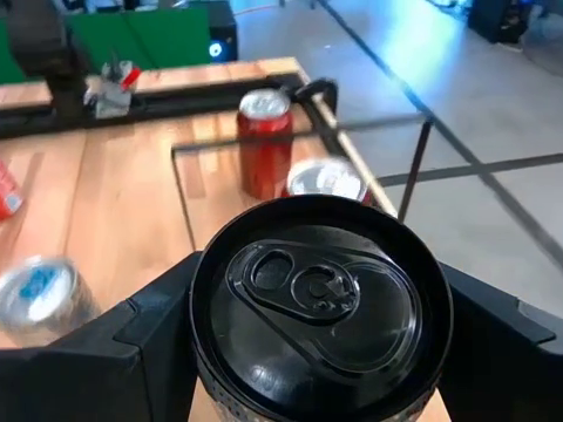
- The spot at pixel (x=300, y=229) — depth? Round it. Write numbers in words.
- four inches
- Is the spot at pixel (x=236, y=38) further back in the scene than the spot at pixel (x=384, y=27)?
- no
- Depth estimate for the spot at pixel (x=475, y=70), please. Round it. Write numbers in words.
- one hundred inches
- The spot at pixel (x=215, y=76) or the spot at pixel (x=244, y=148), farther from camera?
- the spot at pixel (x=215, y=76)
- Distance of the spot at pixel (x=300, y=102) from the lens? Round it. Write numbers in words.
- twenty-six inches
